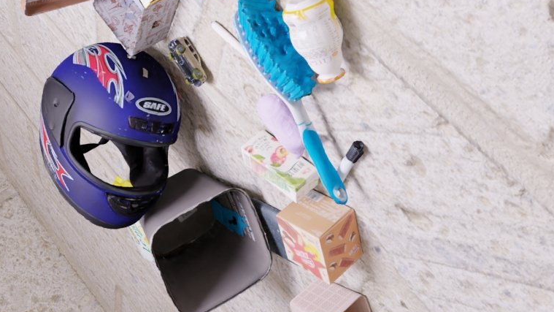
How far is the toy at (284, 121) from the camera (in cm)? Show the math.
Edge pixels: (260, 96), (303, 154)
True size ≈ 10.6 cm
Size in the image = √((303 − 260)² + (154 − 96)²) = 72 px
Focal length ≈ 670 px
Distance = focal length × true size ÷ size in the image = 670 × 10.6 ÷ 72 = 98.6 cm
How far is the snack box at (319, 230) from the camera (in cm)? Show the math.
Edge pixels: (290, 202), (349, 267)
True size ≈ 13.3 cm
Size in the image = √((349 − 290)² + (267 − 202)²) = 88 px
Distance = focal length × true size ÷ size in the image = 670 × 13.3 ÷ 88 = 101.3 cm
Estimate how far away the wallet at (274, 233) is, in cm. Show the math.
Edge pixels: (251, 198), (292, 261)
True size ≈ 13.5 cm
Size in the image = √((292 − 251)² + (261 − 198)²) = 75 px
Distance = focal length × true size ÷ size in the image = 670 × 13.5 ÷ 75 = 120.6 cm
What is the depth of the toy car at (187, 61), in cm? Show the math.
Edge pixels: (173, 39), (201, 84)
True size ≈ 9.0 cm
Size in the image = √((201 − 173)² + (84 − 39)²) = 53 px
Distance = focal length × true size ÷ size in the image = 670 × 9.0 ÷ 53 = 113.8 cm
